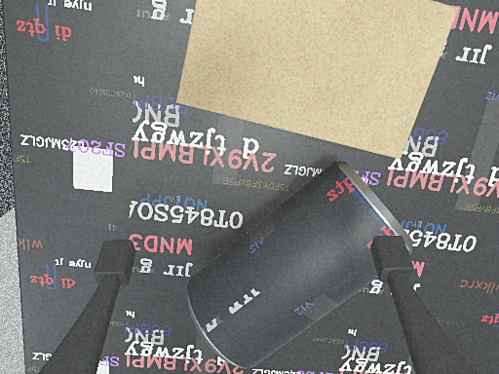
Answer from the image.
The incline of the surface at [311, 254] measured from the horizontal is 27°.
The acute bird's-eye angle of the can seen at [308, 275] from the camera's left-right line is 41°.
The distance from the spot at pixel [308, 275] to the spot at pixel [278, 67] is 10.4 centimeters.
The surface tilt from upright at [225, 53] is 90°.
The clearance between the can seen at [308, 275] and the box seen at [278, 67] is 1.3 centimeters.
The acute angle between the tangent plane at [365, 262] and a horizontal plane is 11°.
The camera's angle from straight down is 19°.
